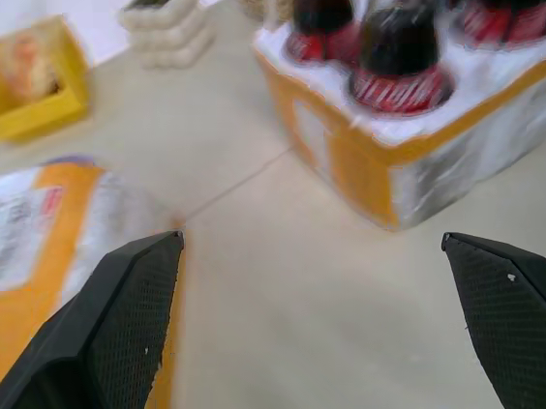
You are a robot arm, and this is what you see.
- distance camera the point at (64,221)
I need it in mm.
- approximately 237mm
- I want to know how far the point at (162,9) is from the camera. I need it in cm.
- approximately 48.7cm
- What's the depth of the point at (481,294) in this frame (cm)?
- approximately 8.4cm
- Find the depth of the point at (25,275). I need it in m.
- approximately 0.217m
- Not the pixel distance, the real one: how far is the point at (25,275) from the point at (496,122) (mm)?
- approximately 291mm
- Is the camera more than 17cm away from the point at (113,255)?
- no
